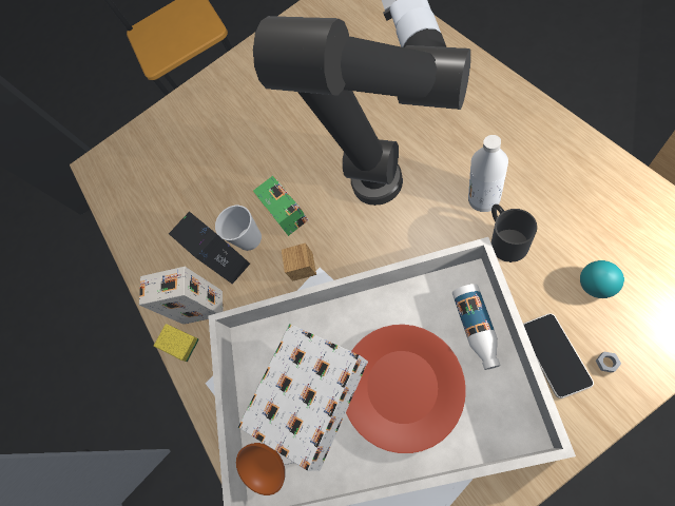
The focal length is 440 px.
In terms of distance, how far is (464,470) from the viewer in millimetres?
725

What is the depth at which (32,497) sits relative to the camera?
1329 millimetres

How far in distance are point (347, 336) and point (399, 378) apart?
137mm

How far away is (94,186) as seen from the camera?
1.272 meters

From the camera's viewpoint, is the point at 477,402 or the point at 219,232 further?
the point at 219,232

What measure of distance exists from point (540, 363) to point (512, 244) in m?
0.227

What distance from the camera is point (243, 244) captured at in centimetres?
101.8

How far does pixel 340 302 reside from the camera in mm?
963

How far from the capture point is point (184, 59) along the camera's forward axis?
6.755 feet

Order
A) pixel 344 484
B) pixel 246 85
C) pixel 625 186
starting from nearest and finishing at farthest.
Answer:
pixel 344 484 < pixel 625 186 < pixel 246 85

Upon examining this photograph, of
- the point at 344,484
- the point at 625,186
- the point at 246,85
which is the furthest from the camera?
the point at 246,85

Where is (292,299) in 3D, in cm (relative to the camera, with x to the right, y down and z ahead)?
(-9.3, 9.8, 92.0)

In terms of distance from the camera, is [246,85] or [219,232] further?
[246,85]

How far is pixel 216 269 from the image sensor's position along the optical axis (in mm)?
966

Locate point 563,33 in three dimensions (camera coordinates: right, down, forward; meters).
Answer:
(1.111, -1.080, 2.170)

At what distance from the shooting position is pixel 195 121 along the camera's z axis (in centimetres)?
127.7

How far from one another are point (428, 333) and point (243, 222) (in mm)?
509

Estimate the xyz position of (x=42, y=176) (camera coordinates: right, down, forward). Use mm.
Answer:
(-1436, -372, 2152)

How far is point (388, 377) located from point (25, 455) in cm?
105.3

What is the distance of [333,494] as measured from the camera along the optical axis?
82.1cm

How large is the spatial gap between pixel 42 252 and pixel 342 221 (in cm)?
211.7

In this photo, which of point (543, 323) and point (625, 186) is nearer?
point (543, 323)

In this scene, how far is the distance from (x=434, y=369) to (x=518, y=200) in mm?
410
